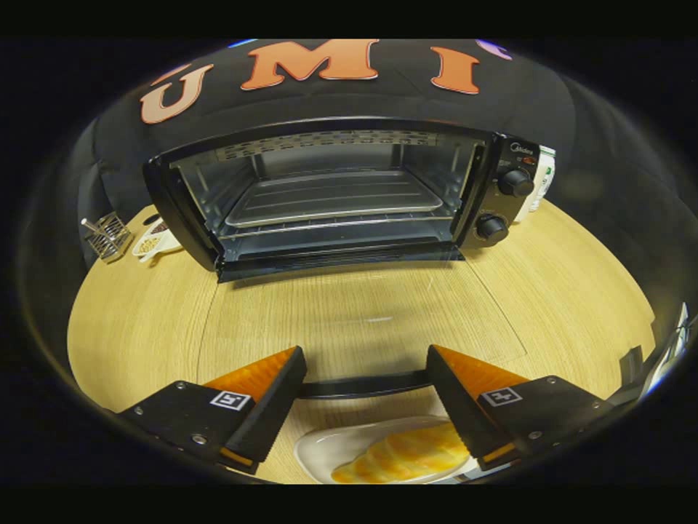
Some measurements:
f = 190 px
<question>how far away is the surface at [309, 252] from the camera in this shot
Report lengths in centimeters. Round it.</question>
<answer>21 centimeters.</answer>
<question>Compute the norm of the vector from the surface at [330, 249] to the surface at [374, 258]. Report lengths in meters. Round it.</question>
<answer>0.05 meters.</answer>
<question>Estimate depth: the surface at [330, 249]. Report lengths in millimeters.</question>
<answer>216 millimeters.</answer>
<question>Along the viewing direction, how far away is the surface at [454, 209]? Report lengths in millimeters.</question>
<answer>196 millimeters.</answer>
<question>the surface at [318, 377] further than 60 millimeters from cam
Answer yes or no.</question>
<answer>Yes.</answer>
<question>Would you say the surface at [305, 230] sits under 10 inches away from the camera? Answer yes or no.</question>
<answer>Yes.</answer>
